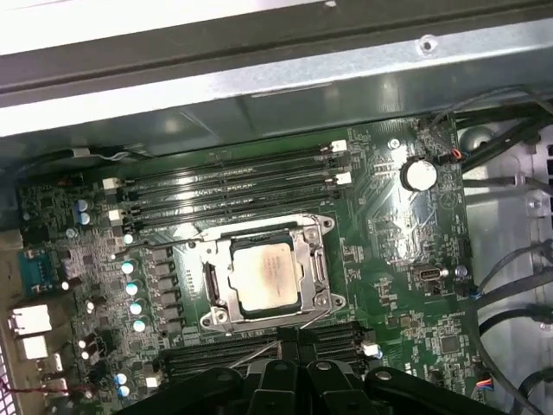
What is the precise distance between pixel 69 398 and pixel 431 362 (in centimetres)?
26.3

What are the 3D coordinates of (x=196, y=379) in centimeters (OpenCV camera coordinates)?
(-2.4, 5.2, 10.4)

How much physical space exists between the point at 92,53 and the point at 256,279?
17.7cm

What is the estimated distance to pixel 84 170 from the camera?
9.34 inches

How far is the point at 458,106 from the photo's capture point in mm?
199

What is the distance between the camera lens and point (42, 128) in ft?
0.28

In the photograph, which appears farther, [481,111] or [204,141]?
[481,111]

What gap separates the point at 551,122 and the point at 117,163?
29.8cm

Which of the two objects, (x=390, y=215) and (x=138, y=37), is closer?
(x=138, y=37)

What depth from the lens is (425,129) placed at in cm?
23.4

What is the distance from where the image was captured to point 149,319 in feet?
0.80

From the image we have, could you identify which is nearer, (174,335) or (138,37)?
(138,37)

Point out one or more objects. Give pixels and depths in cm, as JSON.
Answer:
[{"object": "cpu", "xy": [263, 277], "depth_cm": 23.4}, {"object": "green motherboard", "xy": [406, 251], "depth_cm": 24.1}]

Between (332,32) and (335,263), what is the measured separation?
0.18 metres

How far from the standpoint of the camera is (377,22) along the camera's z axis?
0.08 meters

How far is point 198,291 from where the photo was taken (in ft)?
0.80

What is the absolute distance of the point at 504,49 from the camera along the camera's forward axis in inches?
3.30

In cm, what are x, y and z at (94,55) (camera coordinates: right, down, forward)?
(-4.4, -3.8, 8.2)
